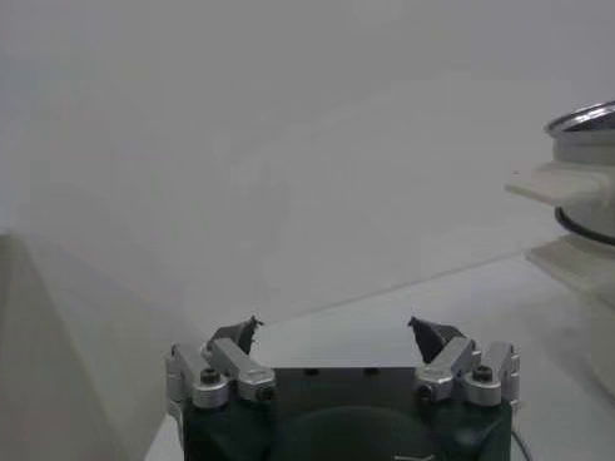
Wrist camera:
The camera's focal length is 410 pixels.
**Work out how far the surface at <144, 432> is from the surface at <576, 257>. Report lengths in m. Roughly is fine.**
0.70 m

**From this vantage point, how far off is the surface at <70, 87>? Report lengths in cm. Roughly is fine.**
55 cm

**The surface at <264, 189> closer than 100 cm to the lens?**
Yes

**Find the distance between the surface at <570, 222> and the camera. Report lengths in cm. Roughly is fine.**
31 cm

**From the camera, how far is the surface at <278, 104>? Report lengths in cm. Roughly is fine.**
57 cm

